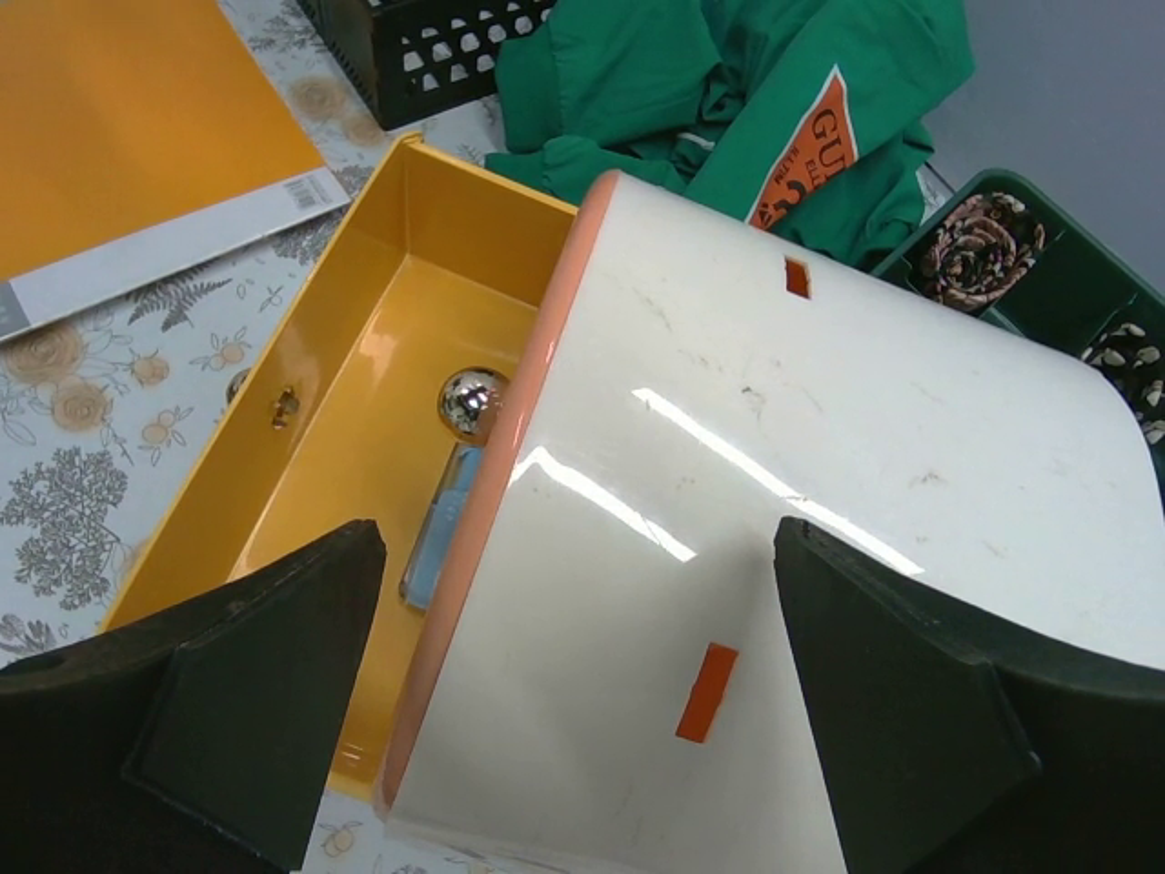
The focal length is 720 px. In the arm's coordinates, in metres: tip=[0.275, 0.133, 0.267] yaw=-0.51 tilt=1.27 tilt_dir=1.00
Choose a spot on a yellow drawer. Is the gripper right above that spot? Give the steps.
Yellow drawer: pixel (426, 286)
Where the gripper would land: (572, 542)
Error right in the image ≈ -0.046 m
Error up in the image ≈ 0.155 m
Image right, in the arm's axes = (cos(yaw), sin(yaw)) = (cos(-0.51), sin(-0.51)) = (0.873, -0.488)
Image up, in the arm's axes = (-sin(yaw), cos(yaw)) = (0.488, 0.873)
Move = error right × image right + error up × image up = -0.046 × (0.873, -0.488) + 0.155 × (0.488, 0.873) = (0.035, 0.158) m
Goal = tip + move = (0.275, 0.133) + (0.035, 0.158) = (0.310, 0.291) m
Length of the move = √(0.035² + 0.158²) = 0.162 m
Lined up (within 0.02 m)? 0.162 ≥ 0.02, so no
